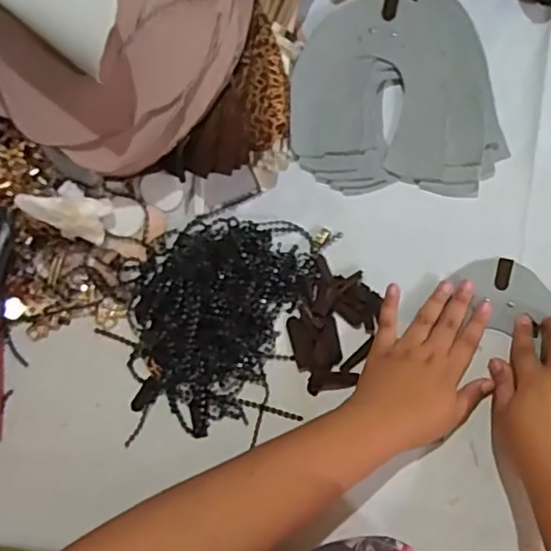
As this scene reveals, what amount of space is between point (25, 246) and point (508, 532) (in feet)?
1.53

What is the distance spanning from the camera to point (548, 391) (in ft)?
1.32

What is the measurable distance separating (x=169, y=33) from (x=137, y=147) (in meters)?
0.09

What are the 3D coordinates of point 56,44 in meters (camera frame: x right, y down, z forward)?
(-0.143, -0.152, 0.440)

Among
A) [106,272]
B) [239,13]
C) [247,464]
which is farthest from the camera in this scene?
[106,272]

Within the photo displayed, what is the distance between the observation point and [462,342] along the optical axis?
0.46 meters

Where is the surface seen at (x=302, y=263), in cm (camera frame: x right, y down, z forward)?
(2.5, -0.9, 50.7)

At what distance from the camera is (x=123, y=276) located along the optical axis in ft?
1.73

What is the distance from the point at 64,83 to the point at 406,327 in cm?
31.5

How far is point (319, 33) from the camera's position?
56.1cm

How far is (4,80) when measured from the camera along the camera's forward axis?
49.8 cm

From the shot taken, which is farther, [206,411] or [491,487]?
[206,411]

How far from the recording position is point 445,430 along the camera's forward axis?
427 millimetres

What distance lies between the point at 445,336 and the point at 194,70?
28.1cm

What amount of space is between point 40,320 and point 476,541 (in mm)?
398

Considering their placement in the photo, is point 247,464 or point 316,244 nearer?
point 247,464

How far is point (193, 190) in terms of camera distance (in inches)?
21.49

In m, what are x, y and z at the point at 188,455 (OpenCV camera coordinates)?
(-0.069, 0.145, 0.476)

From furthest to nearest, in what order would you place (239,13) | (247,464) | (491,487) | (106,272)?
(106,272) → (239,13) → (491,487) → (247,464)

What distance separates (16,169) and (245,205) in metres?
0.19

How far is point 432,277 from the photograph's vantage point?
1.617ft

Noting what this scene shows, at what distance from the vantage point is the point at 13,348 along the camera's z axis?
52.3 cm
